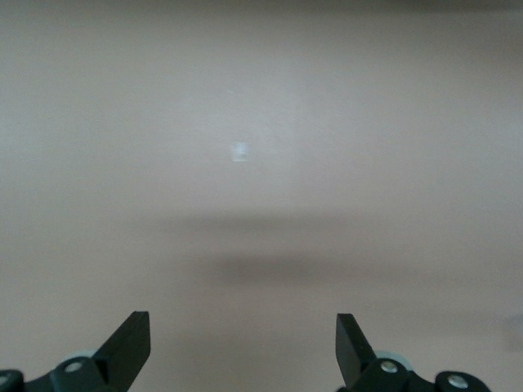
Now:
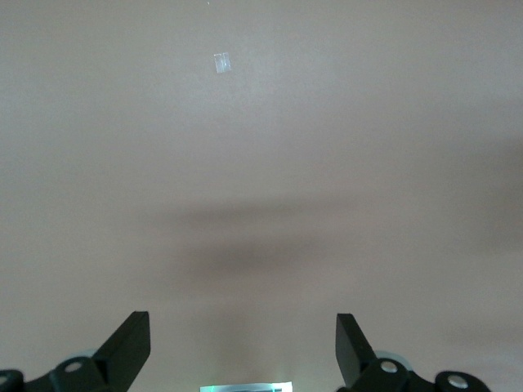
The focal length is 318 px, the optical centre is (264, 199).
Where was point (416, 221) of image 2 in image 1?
[435, 333]
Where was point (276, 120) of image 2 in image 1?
[291, 216]
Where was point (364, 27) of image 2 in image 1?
[390, 130]
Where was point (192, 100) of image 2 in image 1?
[204, 189]
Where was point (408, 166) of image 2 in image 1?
[429, 273]
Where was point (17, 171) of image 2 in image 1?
[9, 246]
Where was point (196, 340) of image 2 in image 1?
out of view
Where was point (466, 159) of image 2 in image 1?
[492, 271]
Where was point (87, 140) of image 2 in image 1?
[89, 221]
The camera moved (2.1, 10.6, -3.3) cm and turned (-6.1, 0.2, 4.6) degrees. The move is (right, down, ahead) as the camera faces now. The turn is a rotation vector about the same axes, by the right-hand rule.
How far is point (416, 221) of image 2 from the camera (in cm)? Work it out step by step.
Same point in image 1: (435, 333)
Lens distortion: small
Without the rotation = (435, 333) rotated by (6.1, -0.2, -4.6) degrees = (436, 281)
Parallax in y = 281 - 221 = 60 px
Pixels from centre = 281 - 199 = 82 px
Depth = (focal length * move down - pixels from centre * move ahead) / parallax = (318 * 10.6 - 82 * (-3.3)) / 60 = (3370.8 - (-270.6)) / 60 = 3641.4 / 60 = 60.7 cm
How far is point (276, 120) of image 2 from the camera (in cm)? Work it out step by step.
Same point in image 1: (291, 216)
Lens distortion: small
Without the rotation = (291, 216) rotated by (6.1, -0.2, -4.6) degrees = (290, 180)
Parallax in y = 180 - 120 = 60 px
Pixels from centre = 180 - 199 = -19 px
Depth = (focal length * move down - pixels from centre * move ahead) / parallax = (318 * 10.6 - (-19) * (-3.3)) / 60 = (3370.8 - 62.7) / 60 = 3308.1 / 60 = 55.1 cm
